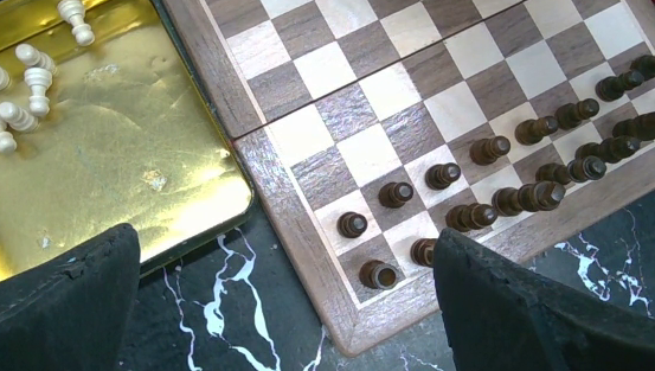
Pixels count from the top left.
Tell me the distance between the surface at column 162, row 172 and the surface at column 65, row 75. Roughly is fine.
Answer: Approx. 89 mm.
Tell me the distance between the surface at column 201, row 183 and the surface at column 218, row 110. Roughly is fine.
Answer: Approx. 47 mm.
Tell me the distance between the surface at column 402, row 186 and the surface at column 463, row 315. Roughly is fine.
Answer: Approx. 162 mm.
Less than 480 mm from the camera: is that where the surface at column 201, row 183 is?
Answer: Yes.
